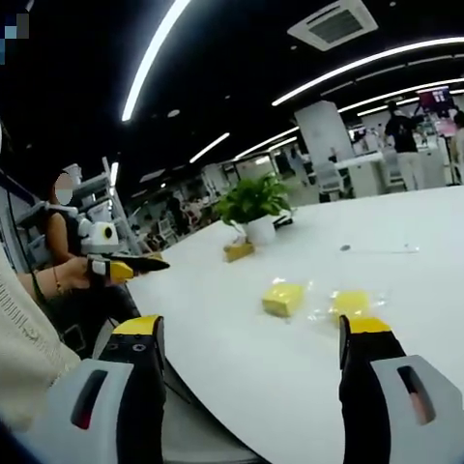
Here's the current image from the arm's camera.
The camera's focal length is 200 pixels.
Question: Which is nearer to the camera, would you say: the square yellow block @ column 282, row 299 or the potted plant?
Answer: The square yellow block

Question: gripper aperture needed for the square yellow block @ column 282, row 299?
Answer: Roughly 0.094 m

